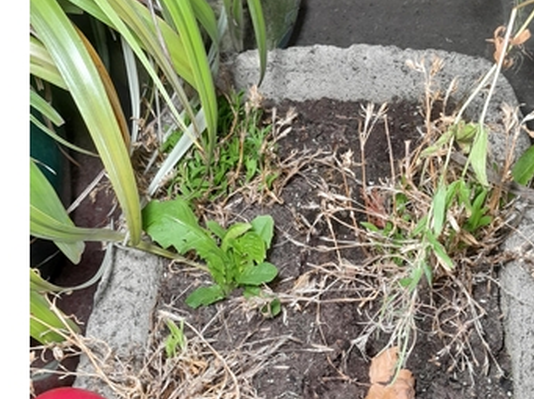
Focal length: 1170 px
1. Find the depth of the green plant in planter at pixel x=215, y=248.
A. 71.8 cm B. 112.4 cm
B. 112.4 cm
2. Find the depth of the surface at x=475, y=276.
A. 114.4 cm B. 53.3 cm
A. 114.4 cm
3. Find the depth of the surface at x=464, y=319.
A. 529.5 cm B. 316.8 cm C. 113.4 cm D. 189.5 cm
C. 113.4 cm
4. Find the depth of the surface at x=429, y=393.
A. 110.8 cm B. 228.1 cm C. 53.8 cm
A. 110.8 cm
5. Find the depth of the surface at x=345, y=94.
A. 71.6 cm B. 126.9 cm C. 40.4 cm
B. 126.9 cm
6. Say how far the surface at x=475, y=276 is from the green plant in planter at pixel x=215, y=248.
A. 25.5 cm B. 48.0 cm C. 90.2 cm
A. 25.5 cm
